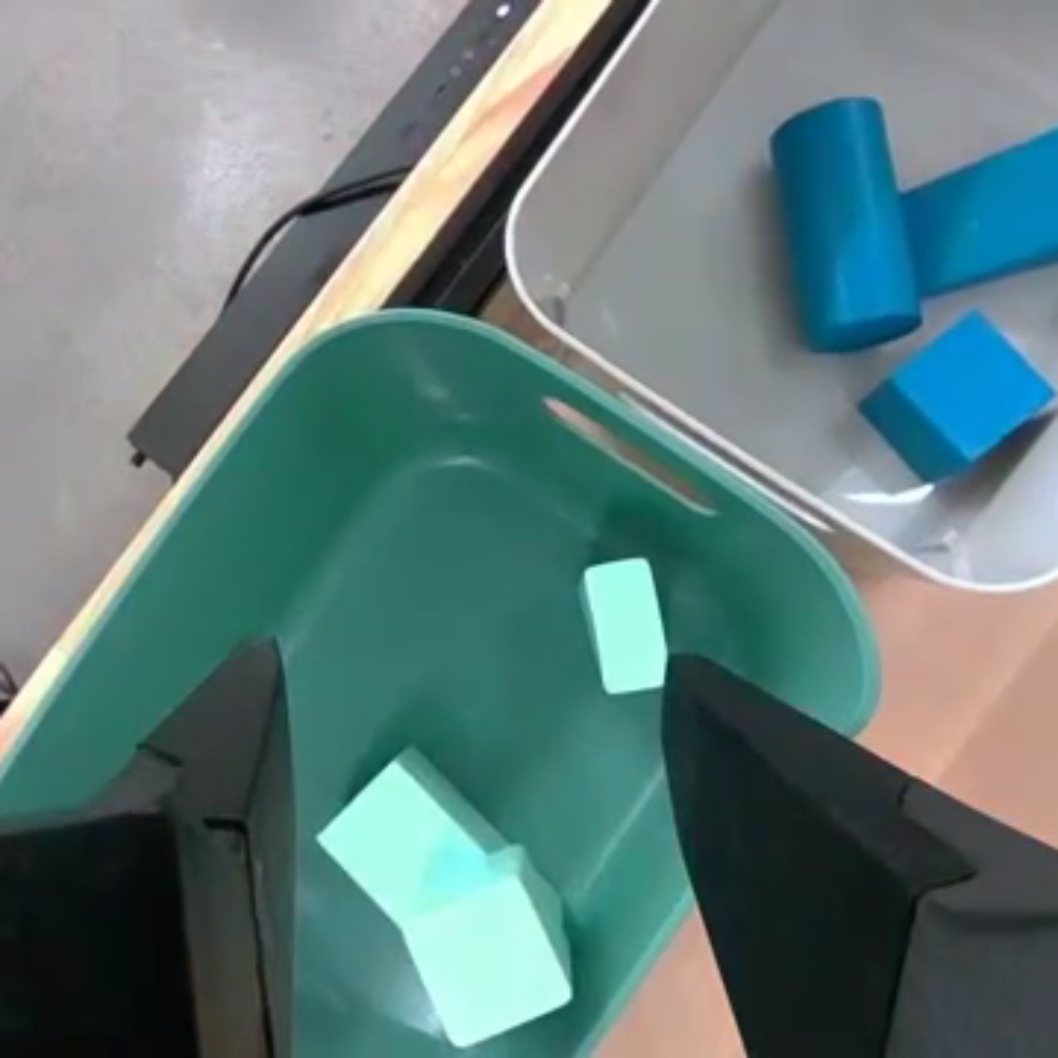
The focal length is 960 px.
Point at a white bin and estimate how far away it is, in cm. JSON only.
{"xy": [648, 265], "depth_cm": 28.2}
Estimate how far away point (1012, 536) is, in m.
0.218
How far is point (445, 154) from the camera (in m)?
0.297
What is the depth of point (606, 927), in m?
0.251
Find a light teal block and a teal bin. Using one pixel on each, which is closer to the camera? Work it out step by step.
Light teal block: pixel (621, 586), depth ≈ 21.6 cm
Teal bin: pixel (433, 474), depth ≈ 28.3 cm
Comparison: 21.6 < 28.3
Answer: light teal block
